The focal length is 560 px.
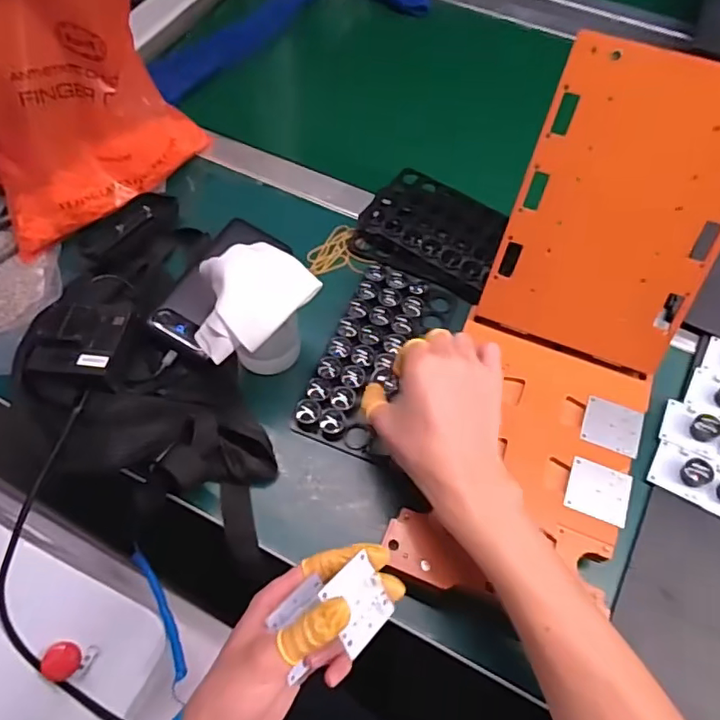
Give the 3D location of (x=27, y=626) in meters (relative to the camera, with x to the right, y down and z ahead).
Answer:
(-0.272, 0.218, 0.458)

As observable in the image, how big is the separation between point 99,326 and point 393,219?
0.31 metres

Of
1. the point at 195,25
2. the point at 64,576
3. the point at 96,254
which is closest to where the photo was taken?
the point at 64,576

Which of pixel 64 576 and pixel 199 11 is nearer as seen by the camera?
pixel 64 576

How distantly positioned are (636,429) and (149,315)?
44.1cm

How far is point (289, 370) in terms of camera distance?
0.53 meters

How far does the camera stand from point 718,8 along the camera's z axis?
742 millimetres

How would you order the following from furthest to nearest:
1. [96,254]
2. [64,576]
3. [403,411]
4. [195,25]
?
[195,25] → [96,254] → [64,576] → [403,411]

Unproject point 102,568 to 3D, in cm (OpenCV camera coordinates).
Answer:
(-28.6, 23.2, 62.3)

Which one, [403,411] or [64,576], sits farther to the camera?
[64,576]

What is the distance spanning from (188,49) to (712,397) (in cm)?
77.4

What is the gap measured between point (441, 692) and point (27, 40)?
79.9cm

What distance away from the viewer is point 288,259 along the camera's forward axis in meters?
0.45

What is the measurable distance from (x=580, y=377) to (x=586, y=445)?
0.207ft

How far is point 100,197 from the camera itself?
574 mm

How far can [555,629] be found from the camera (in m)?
0.34

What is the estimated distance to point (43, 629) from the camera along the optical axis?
46.7 centimetres

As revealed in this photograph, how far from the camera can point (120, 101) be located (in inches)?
21.97

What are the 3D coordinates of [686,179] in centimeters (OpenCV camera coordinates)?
(25.0, -13.8, 42.8)

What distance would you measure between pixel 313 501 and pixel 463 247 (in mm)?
292

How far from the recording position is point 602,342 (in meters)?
0.49

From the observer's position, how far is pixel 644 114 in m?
0.42
